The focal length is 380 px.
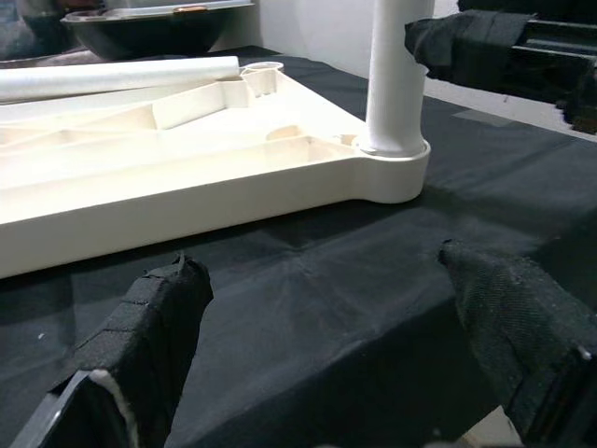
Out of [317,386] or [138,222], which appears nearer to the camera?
[317,386]

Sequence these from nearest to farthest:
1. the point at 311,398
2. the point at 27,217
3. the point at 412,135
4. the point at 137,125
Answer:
the point at 311,398, the point at 27,217, the point at 412,135, the point at 137,125

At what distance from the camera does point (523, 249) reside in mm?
216

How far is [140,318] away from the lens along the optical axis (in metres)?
0.070

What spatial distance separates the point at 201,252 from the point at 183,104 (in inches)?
10.59

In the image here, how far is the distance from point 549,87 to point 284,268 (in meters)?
0.158

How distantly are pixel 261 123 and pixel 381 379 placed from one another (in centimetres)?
31.1

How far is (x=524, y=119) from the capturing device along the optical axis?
0.463 m

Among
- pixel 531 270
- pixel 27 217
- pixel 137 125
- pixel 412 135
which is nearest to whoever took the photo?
pixel 531 270

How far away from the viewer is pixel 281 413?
0.478 ft

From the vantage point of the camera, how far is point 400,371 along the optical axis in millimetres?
177

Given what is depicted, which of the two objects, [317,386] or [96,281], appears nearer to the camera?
[317,386]

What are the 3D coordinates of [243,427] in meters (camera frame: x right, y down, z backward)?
(-0.022, 0.074, -0.141)

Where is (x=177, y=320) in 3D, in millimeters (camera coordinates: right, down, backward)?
(-27, 20, -82)

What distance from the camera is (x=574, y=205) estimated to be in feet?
0.829

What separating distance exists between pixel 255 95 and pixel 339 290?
0.347m

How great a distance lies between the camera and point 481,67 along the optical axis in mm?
190

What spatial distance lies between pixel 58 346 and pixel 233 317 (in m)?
0.081

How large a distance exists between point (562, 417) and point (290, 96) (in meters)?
0.402

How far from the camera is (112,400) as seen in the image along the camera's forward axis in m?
0.060

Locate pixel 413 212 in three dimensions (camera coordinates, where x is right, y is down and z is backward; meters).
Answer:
(0.074, -0.009, -0.257)

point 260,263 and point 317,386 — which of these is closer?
point 317,386

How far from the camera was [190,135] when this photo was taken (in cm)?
33.7
